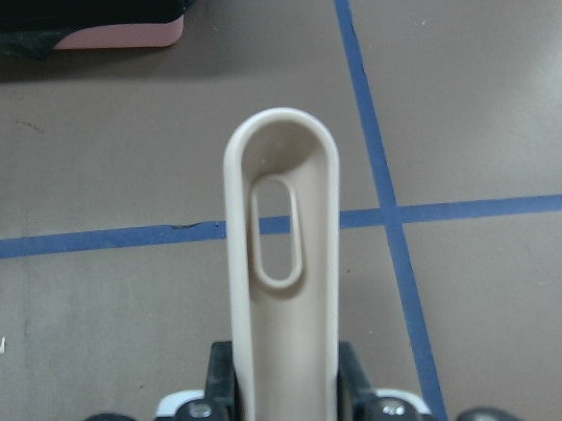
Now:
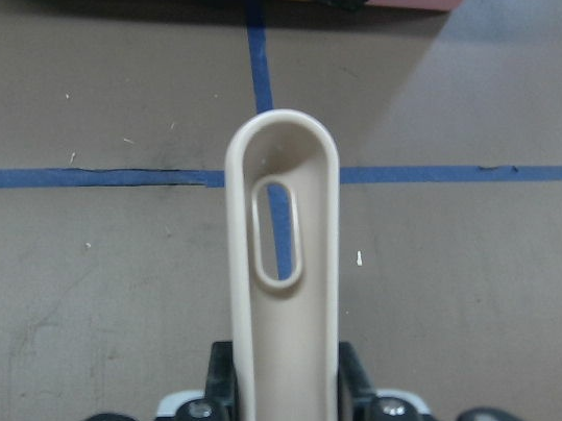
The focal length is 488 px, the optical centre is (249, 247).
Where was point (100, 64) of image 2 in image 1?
out of view
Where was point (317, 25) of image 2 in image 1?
[7, 77]
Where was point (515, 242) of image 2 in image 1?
[200, 313]
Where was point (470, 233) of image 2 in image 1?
[145, 307]
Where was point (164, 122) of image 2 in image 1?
out of view
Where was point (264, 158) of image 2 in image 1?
moved
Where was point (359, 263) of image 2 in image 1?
[1, 351]
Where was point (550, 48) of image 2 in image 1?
[288, 77]
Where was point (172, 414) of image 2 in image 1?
on the gripper
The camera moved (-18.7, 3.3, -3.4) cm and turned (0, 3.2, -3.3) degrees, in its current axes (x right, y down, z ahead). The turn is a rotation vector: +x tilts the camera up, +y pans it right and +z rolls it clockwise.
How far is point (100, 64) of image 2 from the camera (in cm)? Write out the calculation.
Match in image 1: out of view, so can't triangulate
Depth by eye ≈ 26.8 cm
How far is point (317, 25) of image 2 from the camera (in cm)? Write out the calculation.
Match in image 1: (7, 77)
Lens distortion: small
Without the rotation = (7, 77) rotated by (0, -3.2, 3.3) degrees = (-17, 57)
Shift in x = -17 − 317 = -334 px
Pixels from centre = -17 − 249 = -266 px
Depth = (focal length × move right − pixels from centre × move ahead) / shift = (488 × (-18.7) − (-266) × (-3.4)) / (-334) = (-9125.6 − 904.4) / (-334) = -10030 / (-334) = 30.0 cm
